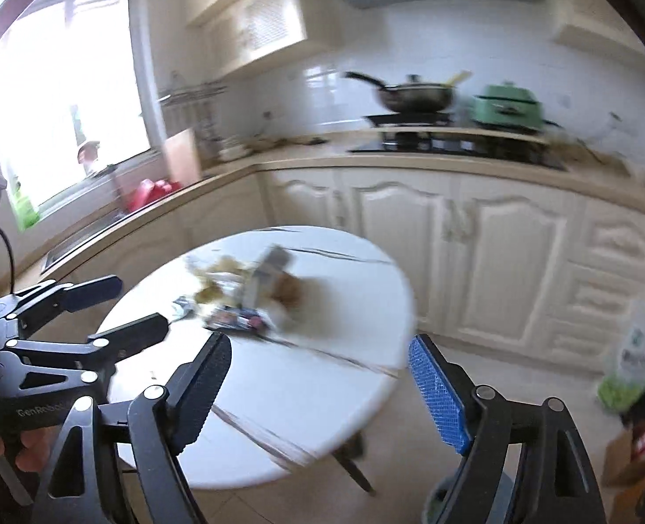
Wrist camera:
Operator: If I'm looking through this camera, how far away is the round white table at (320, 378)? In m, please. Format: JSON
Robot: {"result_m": 0.266}
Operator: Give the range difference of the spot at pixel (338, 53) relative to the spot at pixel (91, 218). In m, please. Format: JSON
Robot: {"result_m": 0.191}
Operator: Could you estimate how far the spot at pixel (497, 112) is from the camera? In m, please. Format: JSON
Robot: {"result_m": 0.583}
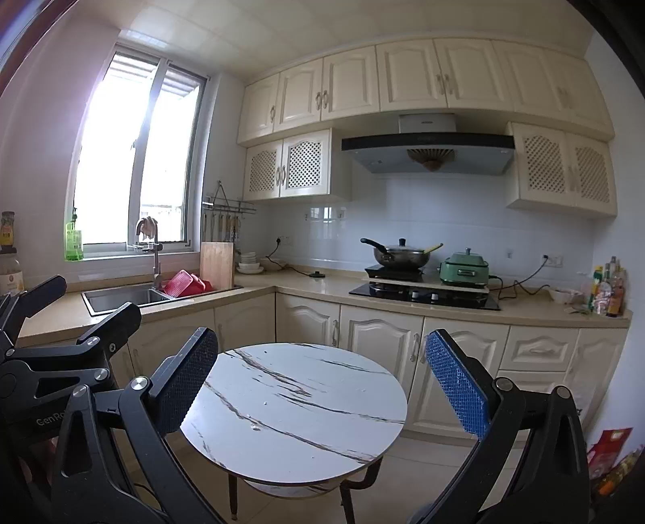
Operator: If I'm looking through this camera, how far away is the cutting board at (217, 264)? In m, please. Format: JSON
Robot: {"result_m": 1.294}
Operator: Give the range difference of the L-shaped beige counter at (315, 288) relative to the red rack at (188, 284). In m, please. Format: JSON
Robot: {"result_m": 0.247}
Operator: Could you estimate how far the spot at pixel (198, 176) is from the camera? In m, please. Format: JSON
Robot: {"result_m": 1.487}
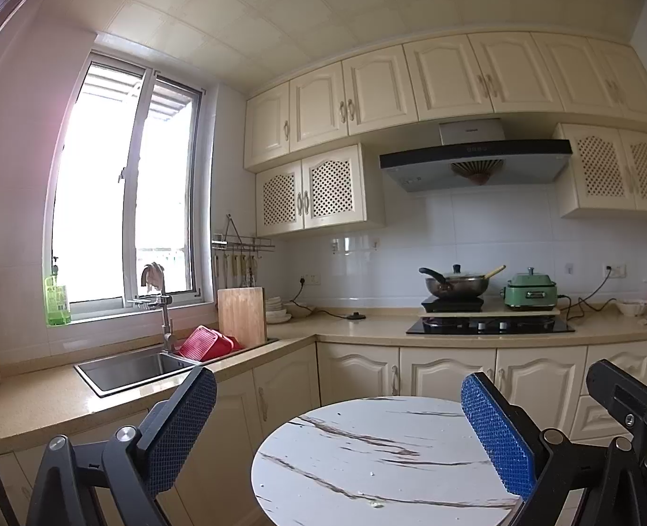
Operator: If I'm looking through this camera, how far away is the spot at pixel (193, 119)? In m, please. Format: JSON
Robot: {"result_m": 1.639}
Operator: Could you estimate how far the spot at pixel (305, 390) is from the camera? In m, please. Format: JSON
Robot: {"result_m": 1.287}
